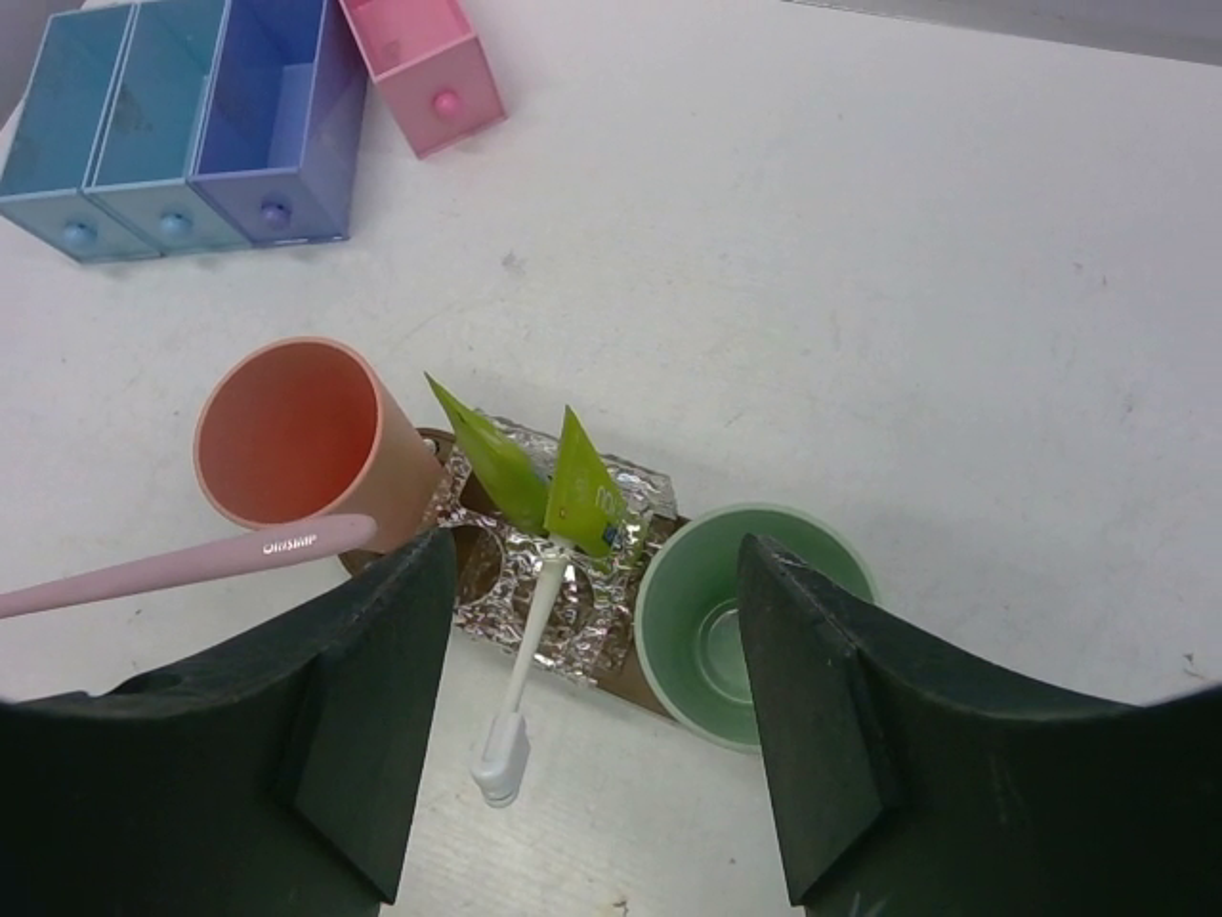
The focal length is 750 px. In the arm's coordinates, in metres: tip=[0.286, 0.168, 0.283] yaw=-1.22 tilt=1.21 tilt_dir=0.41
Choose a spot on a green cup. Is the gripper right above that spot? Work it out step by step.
Green cup: at (680, 600)
Spot straight below the gripper: (659, 632)
Error right in the image ≈ 0.006 m
Error up in the image ≈ 0.018 m
Image right, in the arm's axes = (cos(yaw), sin(yaw)) = (cos(-1.22), sin(-1.22)) = (0.344, -0.939)
Image up, in the arm's axes = (-sin(yaw), cos(yaw)) = (0.939, 0.344)
Move = error right × image right + error up × image up = 0.006 × (0.344, -0.939) + 0.018 × (0.939, 0.344) = (0.019, 0.001) m
New position = tip + move = (0.286, 0.168) + (0.019, 0.001) = (0.305, 0.169) m
Distance to move = √(0.019² + 0.001²) = 0.019 m
Lined up (within 0.02 m)? 0.019 < 0.02, so yes
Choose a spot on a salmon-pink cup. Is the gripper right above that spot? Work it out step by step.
Salmon-pink cup: at (302, 438)
Spot straight below the gripper: (659, 632)
Error right in the image ≈ -0.184 m
Error up in the image ≈ 0.103 m
Image right, in the arm's axes = (cos(yaw), sin(yaw)) = (cos(-1.22), sin(-1.22)) = (0.344, -0.939)
Image up, in the arm's axes = (-sin(yaw), cos(yaw)) = (0.939, 0.344)
Move = error right × image right + error up × image up = -0.184 × (0.344, -0.939) + 0.103 × (0.939, 0.344) = (0.033, 0.208) m
New position = tip + move = (0.286, 0.168) + (0.033, 0.208) = (0.319, 0.376) m
Distance to move = √(0.033² + 0.208²) = 0.211 m
Lined up (within 0.02 m)? 0.211 ≥ 0.02, so no
